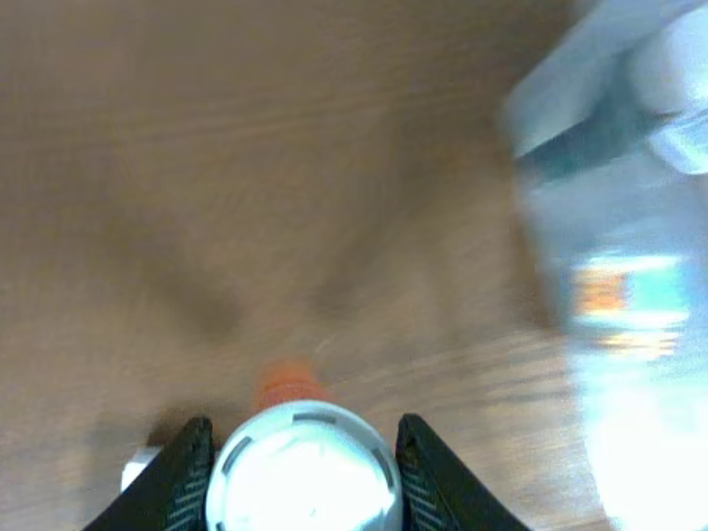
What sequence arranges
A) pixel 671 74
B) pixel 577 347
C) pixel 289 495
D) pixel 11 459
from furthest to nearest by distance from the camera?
pixel 577 347 > pixel 11 459 > pixel 671 74 > pixel 289 495

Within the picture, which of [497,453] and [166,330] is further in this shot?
[497,453]

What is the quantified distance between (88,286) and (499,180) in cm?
22.2

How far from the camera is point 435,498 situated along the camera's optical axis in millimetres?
68

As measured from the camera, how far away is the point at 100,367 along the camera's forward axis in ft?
0.80

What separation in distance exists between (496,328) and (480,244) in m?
0.05

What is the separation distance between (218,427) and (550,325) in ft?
0.60

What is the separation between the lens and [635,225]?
294 mm

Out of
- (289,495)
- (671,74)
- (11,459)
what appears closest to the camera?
(289,495)

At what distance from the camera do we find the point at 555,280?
0.933 feet

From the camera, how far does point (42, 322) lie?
0.785 ft

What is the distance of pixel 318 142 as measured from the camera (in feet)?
0.88

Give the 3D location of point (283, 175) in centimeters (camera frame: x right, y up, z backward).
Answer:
(-3.7, 4.7, -26.3)

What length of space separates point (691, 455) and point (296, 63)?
0.994ft

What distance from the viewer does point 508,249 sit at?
28.1cm

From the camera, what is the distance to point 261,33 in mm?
266

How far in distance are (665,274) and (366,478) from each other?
225 millimetres

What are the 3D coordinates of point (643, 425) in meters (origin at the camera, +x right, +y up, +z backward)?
(0.157, -0.087, -0.288)

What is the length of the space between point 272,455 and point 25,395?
0.22 m

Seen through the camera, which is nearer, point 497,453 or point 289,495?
point 289,495

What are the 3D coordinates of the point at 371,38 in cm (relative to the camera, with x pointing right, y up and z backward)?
(0.9, 12.3, -27.5)

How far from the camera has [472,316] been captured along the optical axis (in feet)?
0.91

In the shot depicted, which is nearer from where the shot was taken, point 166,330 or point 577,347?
point 166,330
